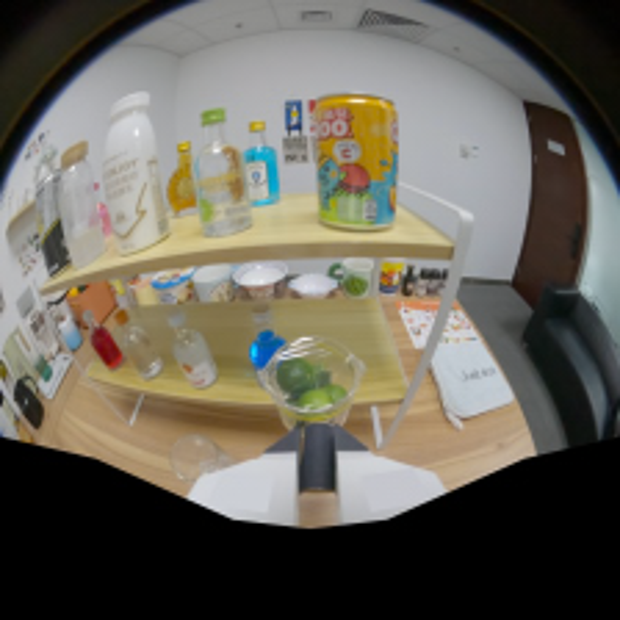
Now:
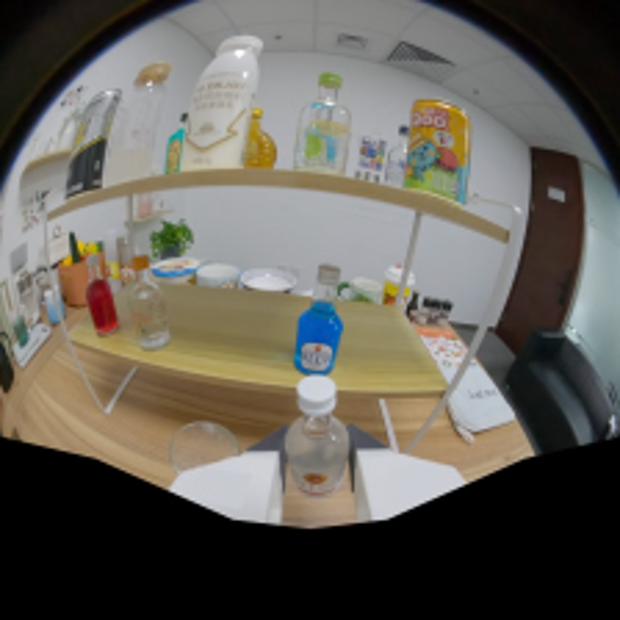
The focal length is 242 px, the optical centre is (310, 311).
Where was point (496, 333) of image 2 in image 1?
[513, 286]
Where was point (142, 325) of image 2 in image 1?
[137, 363]
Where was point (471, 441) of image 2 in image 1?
[460, 428]
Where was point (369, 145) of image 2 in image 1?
hidden
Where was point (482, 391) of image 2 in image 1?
[479, 371]
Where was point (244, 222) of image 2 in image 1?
hidden
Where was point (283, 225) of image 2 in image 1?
hidden
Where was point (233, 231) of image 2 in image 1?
hidden
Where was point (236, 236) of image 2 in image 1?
hidden
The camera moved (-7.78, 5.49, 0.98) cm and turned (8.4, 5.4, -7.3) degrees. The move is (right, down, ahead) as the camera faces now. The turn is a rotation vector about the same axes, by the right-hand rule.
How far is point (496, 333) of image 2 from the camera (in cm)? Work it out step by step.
In image 1: (513, 286)
Lens distortion: too large to triangulate
Estimated depth ≈ 227.7 cm
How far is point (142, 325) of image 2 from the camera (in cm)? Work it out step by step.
In image 1: (137, 363)
Lens distortion: too large to triangulate
Estimated depth ≈ 19.5 cm
